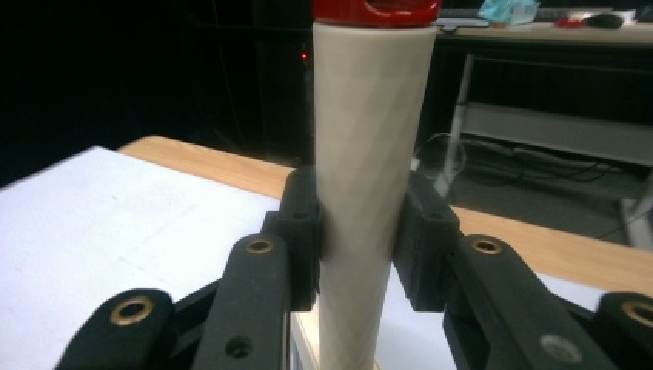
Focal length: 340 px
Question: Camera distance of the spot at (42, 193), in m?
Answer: 0.44 m

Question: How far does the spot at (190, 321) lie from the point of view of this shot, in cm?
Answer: 7 cm

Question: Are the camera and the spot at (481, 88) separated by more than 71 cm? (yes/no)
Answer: yes

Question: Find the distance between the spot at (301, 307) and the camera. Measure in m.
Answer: 0.08 m

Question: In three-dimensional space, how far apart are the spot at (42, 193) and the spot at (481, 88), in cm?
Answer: 146 cm

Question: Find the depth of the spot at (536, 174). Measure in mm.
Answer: 1632 mm

